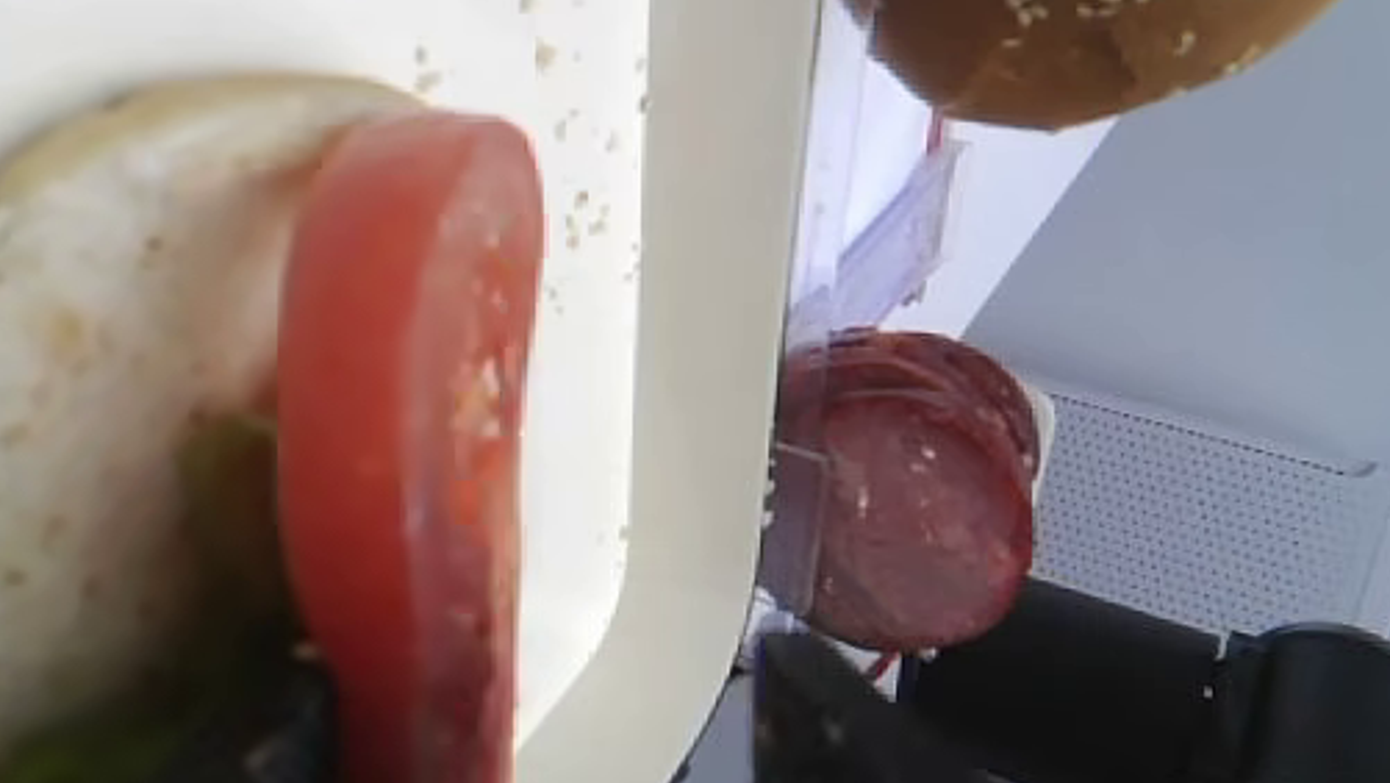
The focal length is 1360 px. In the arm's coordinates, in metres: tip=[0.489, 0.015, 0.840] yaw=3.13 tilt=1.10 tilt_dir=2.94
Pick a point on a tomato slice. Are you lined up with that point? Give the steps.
Tomato slice: at (417, 245)
Spot straight below the gripper: (486, 703)
Offset right in the image ~ 0.004 m
Offset up in the image ~ 0.043 m
Image right, in the arm's axes = (cos(yaw), sin(yaw)) = (cos(3.13), sin(3.13)) = (-1.000, 0.012)
Image up, in the arm's axes = (-sin(yaw), cos(yaw)) = (-0.012, -1.000)
Move = offset right * image right + offset up * image up = 0.004 * (-1.000, 0.012) + 0.043 * (-0.012, -1.000) = (-0.005, -0.043) m
Goal = tip + move = (0.489, 0.015) + (-0.005, -0.043) = (0.484, -0.028) m
Length of the move = sqrt((-0.005)**2 + (-0.043)**2) = 0.043 m
Lined up (within 0.02 m)? 0.043 >= 0.02, so no
